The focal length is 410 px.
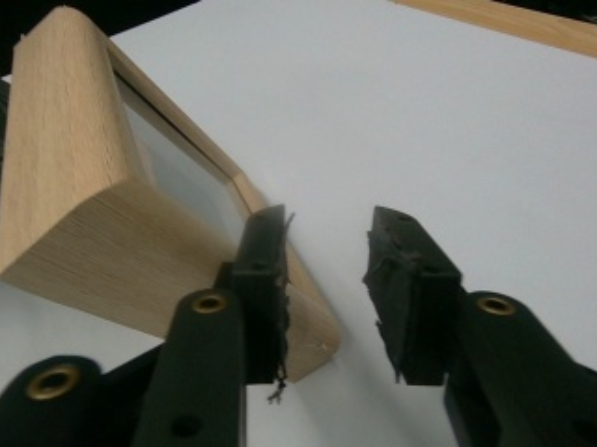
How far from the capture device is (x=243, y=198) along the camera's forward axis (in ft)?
0.68

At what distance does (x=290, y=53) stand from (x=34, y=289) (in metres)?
0.33

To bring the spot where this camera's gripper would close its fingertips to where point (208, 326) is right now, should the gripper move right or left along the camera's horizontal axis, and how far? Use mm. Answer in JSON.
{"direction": "left", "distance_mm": 20}

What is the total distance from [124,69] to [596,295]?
0.21 m

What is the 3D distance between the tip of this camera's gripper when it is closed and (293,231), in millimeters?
107

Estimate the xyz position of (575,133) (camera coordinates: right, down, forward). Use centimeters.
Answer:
(16.6, -5.4, 24.5)

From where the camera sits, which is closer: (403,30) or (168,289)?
(168,289)

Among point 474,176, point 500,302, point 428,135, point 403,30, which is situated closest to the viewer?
point 500,302

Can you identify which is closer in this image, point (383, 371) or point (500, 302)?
point (500, 302)

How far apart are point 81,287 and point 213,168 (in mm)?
125

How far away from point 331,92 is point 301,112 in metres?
0.03

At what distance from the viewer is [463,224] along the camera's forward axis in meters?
0.21

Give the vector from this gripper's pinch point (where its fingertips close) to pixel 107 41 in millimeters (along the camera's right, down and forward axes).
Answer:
(-70, -67, 21)

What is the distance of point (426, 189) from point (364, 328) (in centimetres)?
9.4

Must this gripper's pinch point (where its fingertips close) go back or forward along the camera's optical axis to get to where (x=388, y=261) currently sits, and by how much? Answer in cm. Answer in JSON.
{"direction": "back", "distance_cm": 2.4}

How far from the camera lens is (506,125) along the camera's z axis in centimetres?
25.8

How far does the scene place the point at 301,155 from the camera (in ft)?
0.86

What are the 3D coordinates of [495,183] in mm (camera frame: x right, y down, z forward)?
(108, -22, 226)

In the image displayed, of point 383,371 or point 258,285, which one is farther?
point 383,371

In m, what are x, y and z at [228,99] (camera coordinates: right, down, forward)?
(-0.056, -0.099, 0.320)

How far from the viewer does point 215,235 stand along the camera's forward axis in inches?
3.34

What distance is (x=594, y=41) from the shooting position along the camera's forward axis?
1.151 ft

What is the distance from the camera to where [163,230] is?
0.252ft

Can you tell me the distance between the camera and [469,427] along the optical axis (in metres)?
0.06

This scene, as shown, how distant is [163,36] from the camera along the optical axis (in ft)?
1.39

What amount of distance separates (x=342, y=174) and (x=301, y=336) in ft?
0.44

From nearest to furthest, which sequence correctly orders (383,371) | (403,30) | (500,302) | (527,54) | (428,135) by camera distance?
(500,302)
(383,371)
(428,135)
(527,54)
(403,30)
